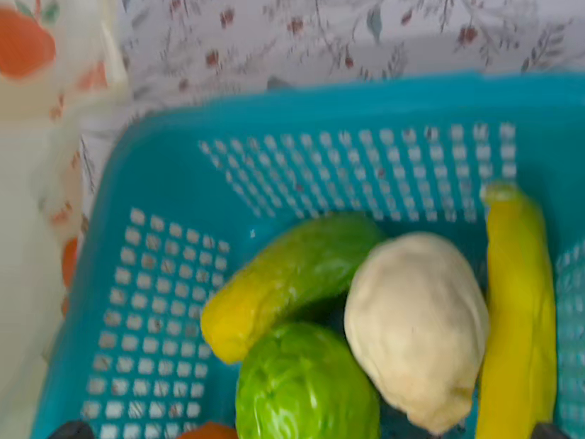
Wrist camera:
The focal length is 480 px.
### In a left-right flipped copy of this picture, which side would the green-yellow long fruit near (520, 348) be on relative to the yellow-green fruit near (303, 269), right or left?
left

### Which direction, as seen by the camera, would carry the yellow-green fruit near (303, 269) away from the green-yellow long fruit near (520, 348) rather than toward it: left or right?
left

